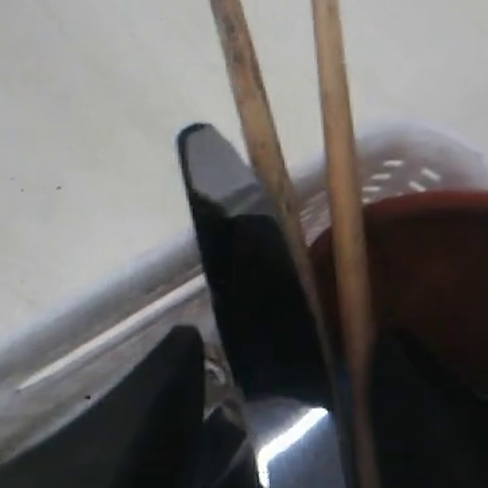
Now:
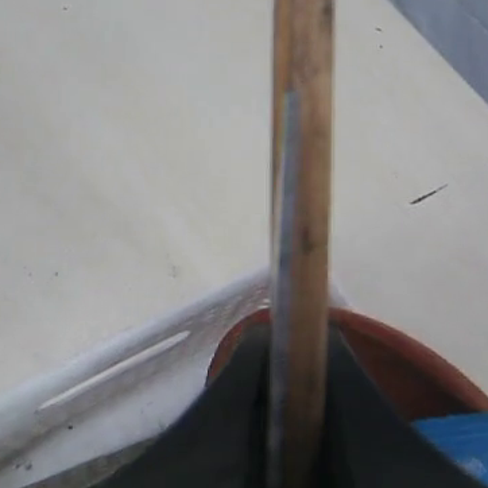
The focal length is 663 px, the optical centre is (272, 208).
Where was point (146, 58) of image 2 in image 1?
out of view
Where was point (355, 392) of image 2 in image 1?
on the gripper
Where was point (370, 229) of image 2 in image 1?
out of view
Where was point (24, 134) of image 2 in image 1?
out of view
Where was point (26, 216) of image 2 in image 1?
[12, 109]
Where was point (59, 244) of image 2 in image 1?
[60, 147]
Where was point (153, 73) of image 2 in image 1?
out of view
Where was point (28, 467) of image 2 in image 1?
hidden
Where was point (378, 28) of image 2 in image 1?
out of view
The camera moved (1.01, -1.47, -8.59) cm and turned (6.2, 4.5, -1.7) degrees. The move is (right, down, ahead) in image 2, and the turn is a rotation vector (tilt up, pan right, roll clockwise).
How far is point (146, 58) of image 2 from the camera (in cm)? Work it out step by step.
Match in image 1: out of view, so can't triangulate
Estimated depth ≈ 32.8 cm
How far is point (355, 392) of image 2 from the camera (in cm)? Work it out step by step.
Match in image 1: it moves with the camera, so can't triangulate
Estimated depth ≈ 9.1 cm
